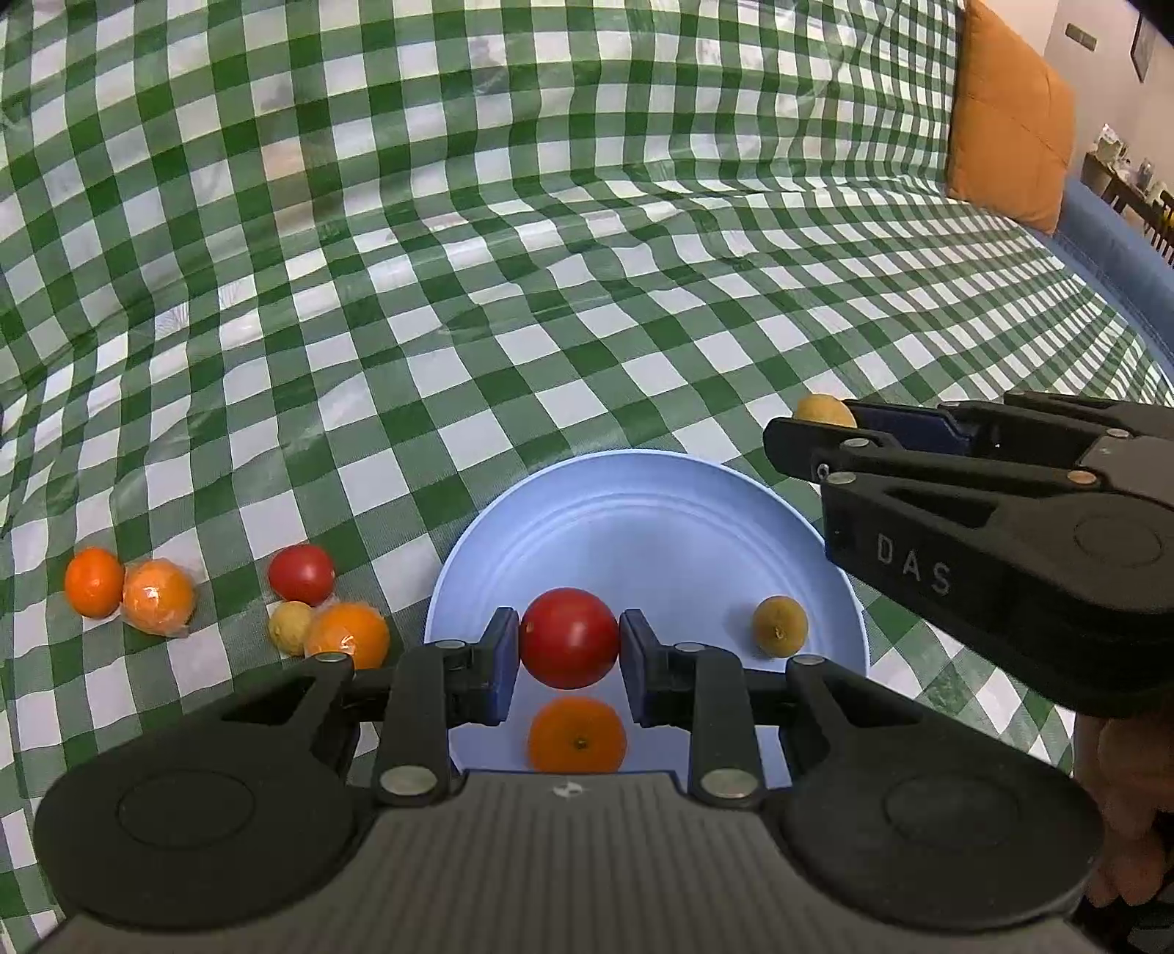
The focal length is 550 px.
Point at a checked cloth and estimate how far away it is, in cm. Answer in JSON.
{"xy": [514, 331], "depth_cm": 35.4}
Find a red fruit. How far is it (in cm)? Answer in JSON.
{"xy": [569, 637], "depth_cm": 14.4}
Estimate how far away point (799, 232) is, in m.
0.49
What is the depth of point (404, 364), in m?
0.33
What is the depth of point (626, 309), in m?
0.38
